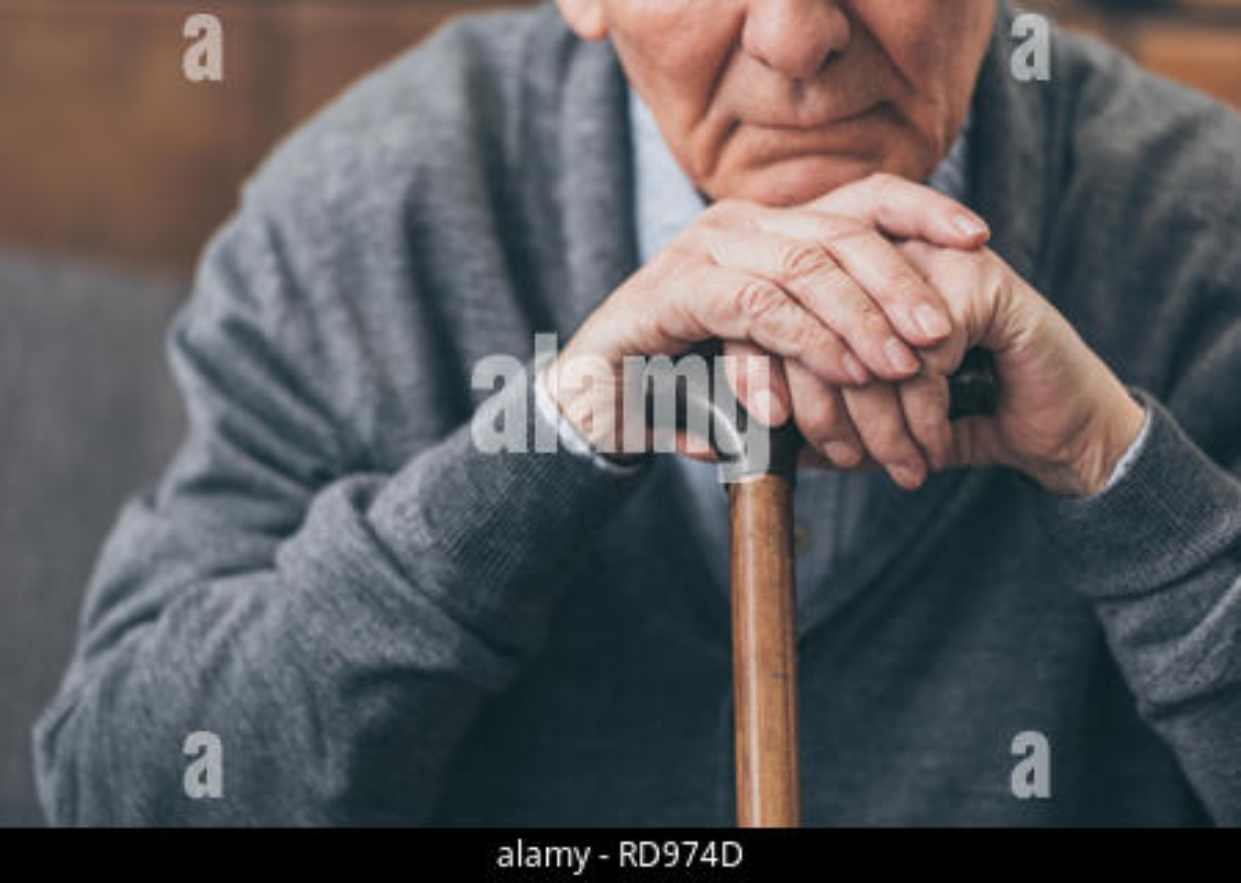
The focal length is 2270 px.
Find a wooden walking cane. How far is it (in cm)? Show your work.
Pixel: (779, 594)
Edge pixels: (740, 826), (801, 440)
Apparent span = √((801 - 740)² + (826 - 440)²) = 391 px
Actual span ≈ 13.5 cm
Depth = focal length · actual span / apparent span = 2270 · 13.5 / 391 = 78.4 cm
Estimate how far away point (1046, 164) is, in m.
0.991
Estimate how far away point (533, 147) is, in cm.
102.7
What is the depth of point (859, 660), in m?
0.988
